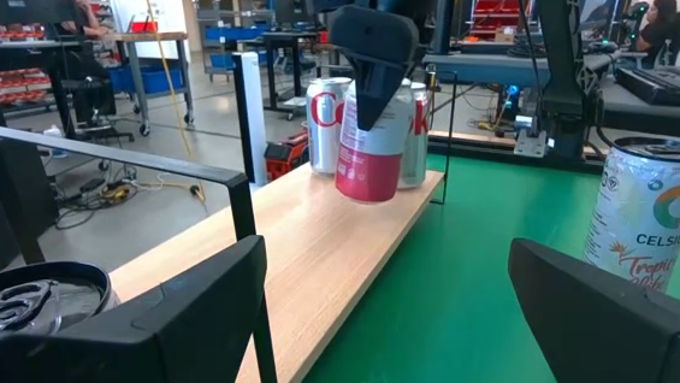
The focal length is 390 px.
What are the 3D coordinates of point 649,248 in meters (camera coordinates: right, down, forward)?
(0.208, 0.038, 0.252)

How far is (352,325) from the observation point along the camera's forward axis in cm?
33.0

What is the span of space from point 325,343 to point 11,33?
12.006 feet

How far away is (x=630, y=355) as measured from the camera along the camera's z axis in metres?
0.066

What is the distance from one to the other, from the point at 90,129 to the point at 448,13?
10.122ft

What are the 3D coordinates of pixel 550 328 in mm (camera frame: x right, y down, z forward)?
(49, 31, 88)

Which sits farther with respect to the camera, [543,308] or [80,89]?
[80,89]

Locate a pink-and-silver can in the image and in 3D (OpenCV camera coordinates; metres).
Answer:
[370,152], at (0.029, -0.037, 0.371)

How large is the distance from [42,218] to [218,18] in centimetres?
288.1

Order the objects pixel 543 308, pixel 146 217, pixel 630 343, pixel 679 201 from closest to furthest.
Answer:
pixel 630 343 < pixel 543 308 < pixel 679 201 < pixel 146 217

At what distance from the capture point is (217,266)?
0.274 feet

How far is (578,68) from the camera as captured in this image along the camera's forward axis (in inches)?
21.82

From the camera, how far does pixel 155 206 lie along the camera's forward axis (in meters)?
2.252

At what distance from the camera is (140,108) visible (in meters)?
3.453

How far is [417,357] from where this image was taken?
0.967 feet

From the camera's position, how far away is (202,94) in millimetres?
4702
